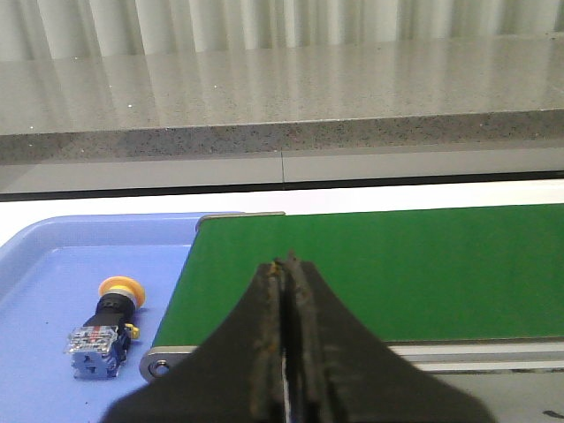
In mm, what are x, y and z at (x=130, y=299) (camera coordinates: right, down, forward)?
(-123, 72, 358)

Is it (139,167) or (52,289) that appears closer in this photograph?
(52,289)

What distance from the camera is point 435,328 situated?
10.15 inches

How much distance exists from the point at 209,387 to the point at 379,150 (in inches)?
20.17

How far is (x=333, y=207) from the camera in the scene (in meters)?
0.515

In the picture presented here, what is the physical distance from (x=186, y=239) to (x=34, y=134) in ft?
0.834

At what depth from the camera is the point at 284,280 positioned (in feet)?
0.378

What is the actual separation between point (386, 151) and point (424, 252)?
0.827 feet

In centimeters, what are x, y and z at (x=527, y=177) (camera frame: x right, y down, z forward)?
(31.8, -4.5, 56.5)

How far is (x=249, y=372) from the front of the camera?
0.068 metres

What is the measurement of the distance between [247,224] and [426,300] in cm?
15.8

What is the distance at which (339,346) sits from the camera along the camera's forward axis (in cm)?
7.6

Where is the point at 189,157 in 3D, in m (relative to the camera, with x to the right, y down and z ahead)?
(-0.120, -0.070, 0.559)

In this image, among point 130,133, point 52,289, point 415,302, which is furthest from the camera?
point 130,133

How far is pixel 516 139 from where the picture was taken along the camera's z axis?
0.537 m

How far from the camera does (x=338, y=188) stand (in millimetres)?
556

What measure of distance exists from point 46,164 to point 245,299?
557mm

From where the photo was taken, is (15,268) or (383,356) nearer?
(383,356)

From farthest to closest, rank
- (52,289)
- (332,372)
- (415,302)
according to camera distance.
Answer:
1. (52,289)
2. (415,302)
3. (332,372)

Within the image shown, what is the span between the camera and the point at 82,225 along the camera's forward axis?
1.531 feet

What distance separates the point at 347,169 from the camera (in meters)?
0.565

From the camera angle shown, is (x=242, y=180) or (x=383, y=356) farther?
(x=242, y=180)

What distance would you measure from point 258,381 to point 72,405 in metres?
0.297
